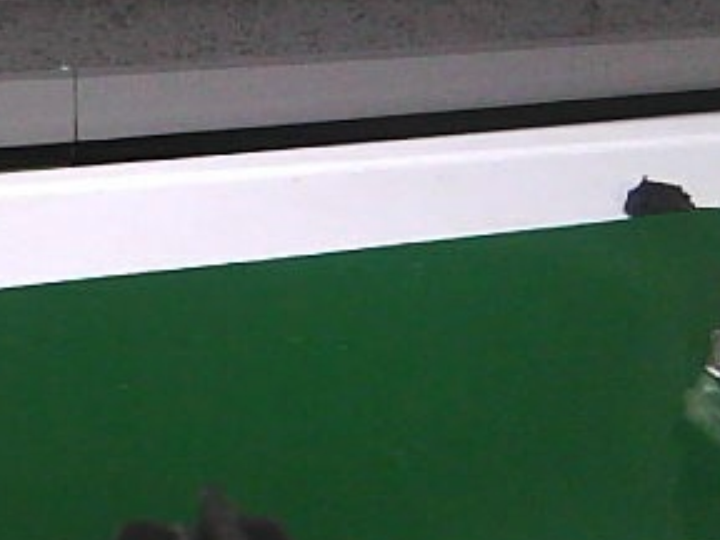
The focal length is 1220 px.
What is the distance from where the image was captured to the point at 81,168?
580 millimetres

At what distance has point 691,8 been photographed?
2.108 feet

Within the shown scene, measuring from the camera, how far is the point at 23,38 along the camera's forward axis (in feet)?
1.727

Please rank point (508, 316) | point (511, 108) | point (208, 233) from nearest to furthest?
point (508, 316) < point (208, 233) < point (511, 108)

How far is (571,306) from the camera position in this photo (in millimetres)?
448

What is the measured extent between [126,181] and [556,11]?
0.729ft

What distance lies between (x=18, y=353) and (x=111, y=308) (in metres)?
0.037

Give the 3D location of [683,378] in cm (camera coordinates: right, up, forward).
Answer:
(10.6, -3.7, 42.7)

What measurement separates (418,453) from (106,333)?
11.2 cm

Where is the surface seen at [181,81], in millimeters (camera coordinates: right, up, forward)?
(-84, 89, 575)

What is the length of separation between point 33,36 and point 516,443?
280 mm

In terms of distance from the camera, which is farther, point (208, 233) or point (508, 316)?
point (208, 233)

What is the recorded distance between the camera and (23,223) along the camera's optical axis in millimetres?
543

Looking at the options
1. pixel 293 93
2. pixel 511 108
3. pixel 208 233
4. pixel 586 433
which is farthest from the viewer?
pixel 511 108

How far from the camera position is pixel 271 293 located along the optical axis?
433 mm

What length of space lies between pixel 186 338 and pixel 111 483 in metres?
0.067

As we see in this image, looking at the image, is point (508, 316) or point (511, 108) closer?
point (508, 316)

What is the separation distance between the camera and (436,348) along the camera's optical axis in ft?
1.387

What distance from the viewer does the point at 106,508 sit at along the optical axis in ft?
1.160

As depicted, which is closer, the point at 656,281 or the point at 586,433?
the point at 586,433

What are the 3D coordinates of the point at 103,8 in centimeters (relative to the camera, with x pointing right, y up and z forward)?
(-11.1, 11.4, 52.8)

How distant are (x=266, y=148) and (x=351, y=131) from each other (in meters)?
0.045

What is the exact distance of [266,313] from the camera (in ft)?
1.395
